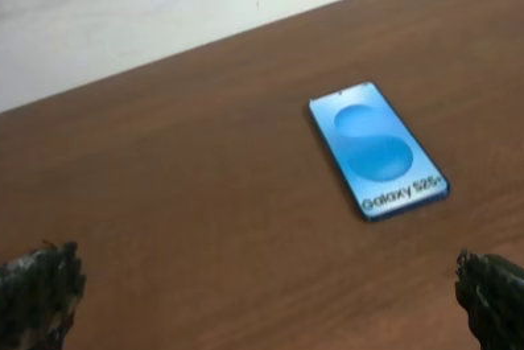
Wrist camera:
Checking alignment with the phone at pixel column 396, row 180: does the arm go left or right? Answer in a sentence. From the hand's current position, the phone at pixel column 396, row 180 is to the right.
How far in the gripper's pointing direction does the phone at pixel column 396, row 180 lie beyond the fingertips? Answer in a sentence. Counting only the direction the gripper points, the phone at pixel column 396, row 180 is ahead of the jaw tips by 23.1 centimeters.
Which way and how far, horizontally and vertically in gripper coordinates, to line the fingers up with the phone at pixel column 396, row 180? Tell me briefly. It's 9.9 centimeters right and 13.0 centimeters down.
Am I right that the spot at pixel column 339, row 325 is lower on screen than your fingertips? Yes.
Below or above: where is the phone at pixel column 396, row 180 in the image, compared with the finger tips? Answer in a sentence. In the image, the phone at pixel column 396, row 180 is above the finger tips.
